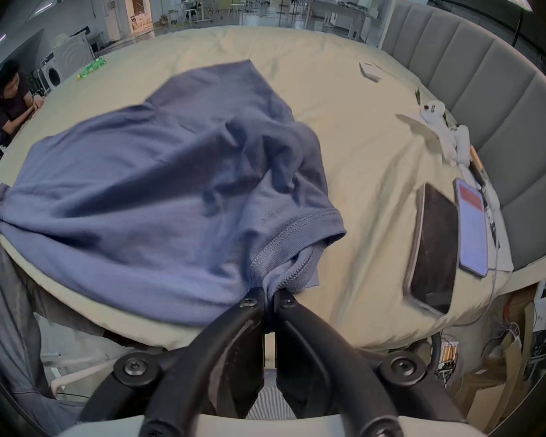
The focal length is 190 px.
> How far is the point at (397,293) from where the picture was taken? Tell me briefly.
144 mm, roughly.
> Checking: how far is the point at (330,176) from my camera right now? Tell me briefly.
193 mm from the camera.
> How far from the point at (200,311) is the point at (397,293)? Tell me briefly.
Roughly 175 mm in a straight line.
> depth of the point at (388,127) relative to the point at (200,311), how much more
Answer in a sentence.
It's 124 mm farther away.
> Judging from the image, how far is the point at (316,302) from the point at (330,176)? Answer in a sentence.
My estimate is 128 mm.
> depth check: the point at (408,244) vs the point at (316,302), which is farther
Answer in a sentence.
The point at (408,244) sits farther back.
